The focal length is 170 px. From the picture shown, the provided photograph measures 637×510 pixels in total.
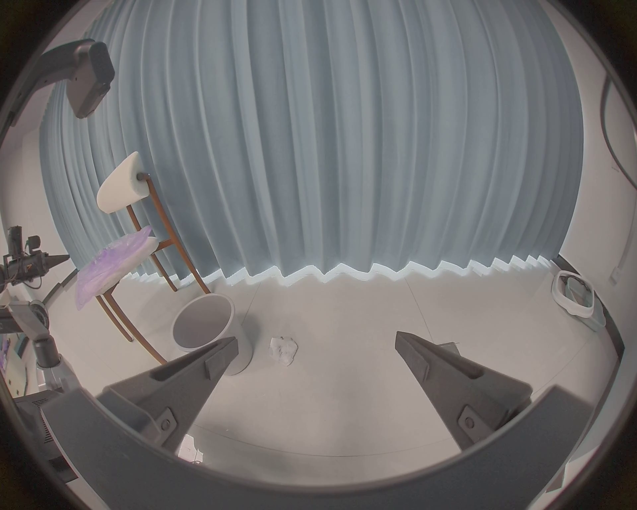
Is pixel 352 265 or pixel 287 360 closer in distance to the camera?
pixel 287 360

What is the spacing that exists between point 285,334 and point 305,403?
0.28 metres

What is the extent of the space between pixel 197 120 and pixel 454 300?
143.2 centimetres

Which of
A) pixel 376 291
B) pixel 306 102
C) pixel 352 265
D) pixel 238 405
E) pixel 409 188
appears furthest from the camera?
pixel 352 265

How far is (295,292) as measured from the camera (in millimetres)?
857

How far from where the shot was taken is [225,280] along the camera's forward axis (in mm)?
991

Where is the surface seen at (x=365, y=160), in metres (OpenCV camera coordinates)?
(0.177, -0.357, 0.589)

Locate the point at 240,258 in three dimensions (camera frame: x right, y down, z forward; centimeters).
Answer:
(-46.7, 1.8, 98.6)

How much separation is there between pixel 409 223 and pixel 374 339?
521mm

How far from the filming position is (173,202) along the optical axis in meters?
0.72

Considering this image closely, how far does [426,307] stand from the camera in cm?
68.6

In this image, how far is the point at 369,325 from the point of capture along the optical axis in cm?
65.6

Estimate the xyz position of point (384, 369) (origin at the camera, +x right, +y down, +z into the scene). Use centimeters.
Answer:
(22.6, 38.2, 49.9)

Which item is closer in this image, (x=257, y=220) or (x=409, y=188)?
(x=409, y=188)

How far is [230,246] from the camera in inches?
36.20

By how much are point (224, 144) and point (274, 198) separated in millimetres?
316

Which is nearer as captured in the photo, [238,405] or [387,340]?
[238,405]

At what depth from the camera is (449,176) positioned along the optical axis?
0.60 m

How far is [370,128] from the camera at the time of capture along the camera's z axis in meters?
0.52

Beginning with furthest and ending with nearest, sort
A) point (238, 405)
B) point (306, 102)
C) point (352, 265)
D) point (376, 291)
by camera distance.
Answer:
1. point (352, 265)
2. point (376, 291)
3. point (306, 102)
4. point (238, 405)

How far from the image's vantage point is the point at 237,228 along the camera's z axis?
0.77 meters

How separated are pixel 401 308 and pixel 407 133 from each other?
0.72m

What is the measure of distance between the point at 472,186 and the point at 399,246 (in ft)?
1.51
